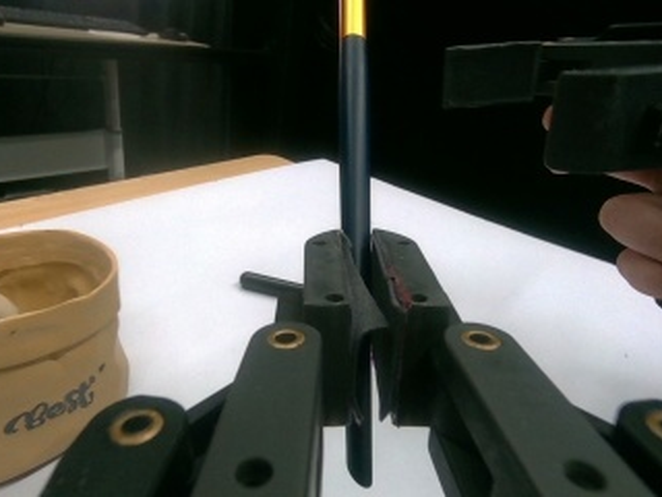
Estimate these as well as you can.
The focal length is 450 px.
Seen from the camera, which is farther off, the pot near (7, 351) or the surface at (650, 214)?
=> The surface at (650, 214) is deeper.
How far into the scene is the surface at (46, 415), counting from the camera in mm? No need to be exact.
=> Depth: 167 millimeters.
What distance separates the surface at (307, 183) from the camera in mm? No need to be exact.
=> Around 543 millimeters.
In terms of distance to the camera, which is greater: the pen near (274, 282) or the surface at (98, 270)?
=> The more distant is the pen near (274, 282).
Tell me how far into the scene the surface at (344, 365) sits, measured from the camera. In mm, please. No need to be exact.
=> 77 millimeters or so.
